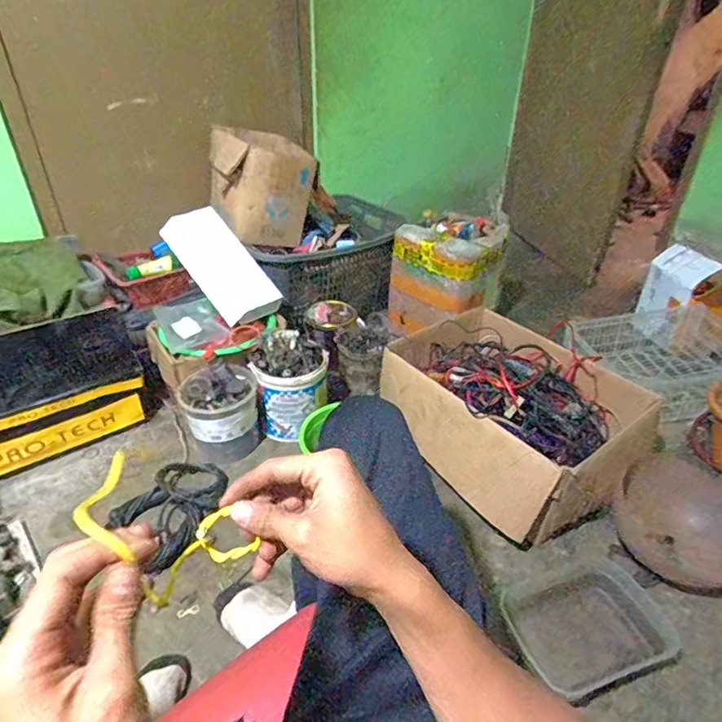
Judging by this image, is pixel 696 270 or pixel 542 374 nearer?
pixel 542 374

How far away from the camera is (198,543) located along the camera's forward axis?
0.331m

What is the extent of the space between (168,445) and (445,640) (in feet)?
3.246

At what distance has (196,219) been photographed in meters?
1.260

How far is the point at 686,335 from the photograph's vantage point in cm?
137.3

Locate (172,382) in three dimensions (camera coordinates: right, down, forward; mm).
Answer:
(-448, 51, 1158)

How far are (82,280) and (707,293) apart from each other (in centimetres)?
170.9

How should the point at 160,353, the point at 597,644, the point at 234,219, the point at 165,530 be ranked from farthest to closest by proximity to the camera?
the point at 234,219
the point at 160,353
the point at 165,530
the point at 597,644

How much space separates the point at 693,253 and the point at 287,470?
1.480 meters

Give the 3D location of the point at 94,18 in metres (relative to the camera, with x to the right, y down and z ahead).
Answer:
(-0.639, -0.823, 1.171)

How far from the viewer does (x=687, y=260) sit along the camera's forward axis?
1399 millimetres

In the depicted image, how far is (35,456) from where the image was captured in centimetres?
108.8

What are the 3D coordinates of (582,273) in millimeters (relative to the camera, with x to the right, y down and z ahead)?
(736, -291, 1621)

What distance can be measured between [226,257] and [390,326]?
1.792 feet

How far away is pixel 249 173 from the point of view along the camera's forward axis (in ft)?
4.169

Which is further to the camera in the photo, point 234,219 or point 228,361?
point 234,219

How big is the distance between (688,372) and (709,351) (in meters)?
0.085

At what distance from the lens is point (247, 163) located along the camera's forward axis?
1.259m

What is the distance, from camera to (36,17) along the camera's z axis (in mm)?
1140

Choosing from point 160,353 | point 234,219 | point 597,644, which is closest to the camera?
point 597,644

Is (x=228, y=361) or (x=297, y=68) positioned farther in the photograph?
(x=297, y=68)

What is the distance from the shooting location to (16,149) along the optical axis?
3.757ft

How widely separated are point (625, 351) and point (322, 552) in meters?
1.386
